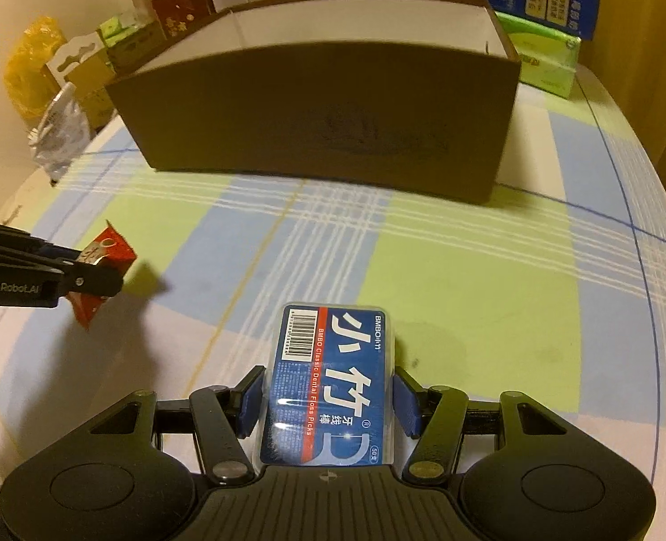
**I want the one farther from the camera, the dental floss pick box @ <328, 386> or pixel <189, 295>.
Options: pixel <189, 295> | the dental floss pick box @ <328, 386>**
pixel <189, 295>

**i need the depth for pixel <563, 389>
Options: 15 cm | 10 cm**
15 cm

**Estimate the distance between the camera and pixel <394, 118>.
Options: 9 cm | 20 cm | 89 cm | 42 cm**
20 cm

**Camera-to-pixel <390, 241> range?
Options: 2 cm | 5 cm | 22 cm | 11 cm**
22 cm

**Who's closer to the camera, pixel <539, 311> or pixel <156, 232>?
Options: pixel <539, 311> | pixel <156, 232>**
pixel <539, 311>

**Tell me how far it is between pixel <594, 214> and the dental floss pick box @ <328, 386>.
Options: 26 cm | 15 cm**
26 cm

**Compute the depth of pixel <594, 214> in camera coordinates.
Options: 22 cm | 33 cm**
22 cm

